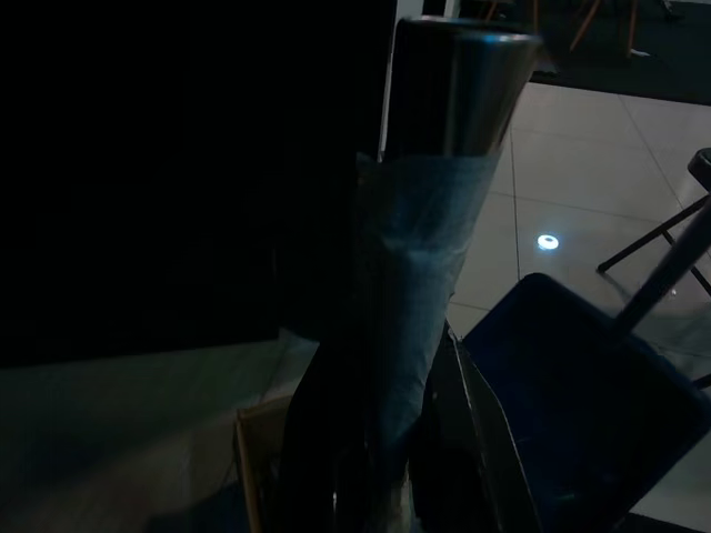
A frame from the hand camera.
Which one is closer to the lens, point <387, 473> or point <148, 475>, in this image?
point <387, 473>
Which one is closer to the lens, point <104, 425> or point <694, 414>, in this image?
point <694, 414>
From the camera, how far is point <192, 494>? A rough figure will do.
approx. 757 mm
